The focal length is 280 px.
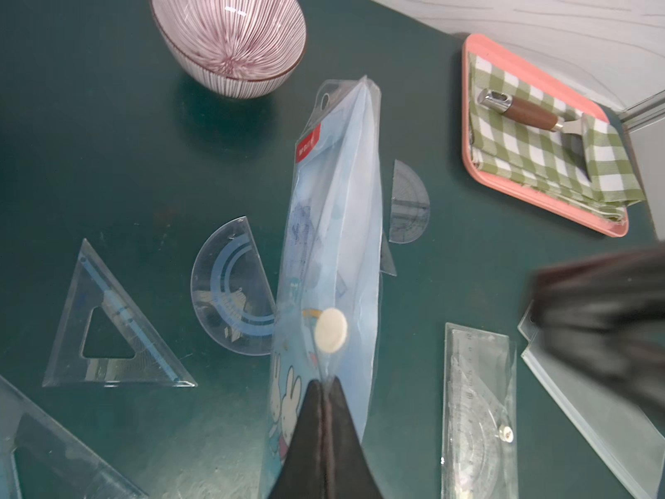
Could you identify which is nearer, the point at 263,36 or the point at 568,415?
the point at 263,36

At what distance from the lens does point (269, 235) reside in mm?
236

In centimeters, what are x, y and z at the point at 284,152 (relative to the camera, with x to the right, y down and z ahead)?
(-4.5, -8.5, 25.8)

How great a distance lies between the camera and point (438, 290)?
291mm

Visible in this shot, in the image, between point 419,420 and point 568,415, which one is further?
point 568,415

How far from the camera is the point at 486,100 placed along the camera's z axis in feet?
1.18

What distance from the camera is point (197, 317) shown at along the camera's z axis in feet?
0.67

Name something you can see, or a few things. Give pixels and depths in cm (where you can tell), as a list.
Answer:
- white snap button (330, 334)
- light-blue pouch (336, 225)
- protractor (228, 294): 21.4 cm

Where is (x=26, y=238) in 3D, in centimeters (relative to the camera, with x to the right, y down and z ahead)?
(-20.1, -0.7, 17.4)

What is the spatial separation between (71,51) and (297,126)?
18.5 cm

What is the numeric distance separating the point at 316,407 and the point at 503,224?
348 millimetres

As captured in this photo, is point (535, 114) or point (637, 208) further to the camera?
point (637, 208)

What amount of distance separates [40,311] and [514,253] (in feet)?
1.44

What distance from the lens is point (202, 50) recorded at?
0.749 feet

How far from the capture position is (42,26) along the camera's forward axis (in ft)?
0.66

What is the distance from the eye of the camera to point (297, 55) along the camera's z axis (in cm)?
21.7

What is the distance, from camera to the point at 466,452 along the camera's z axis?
10.28 inches

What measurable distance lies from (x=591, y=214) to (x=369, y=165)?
1.564 feet
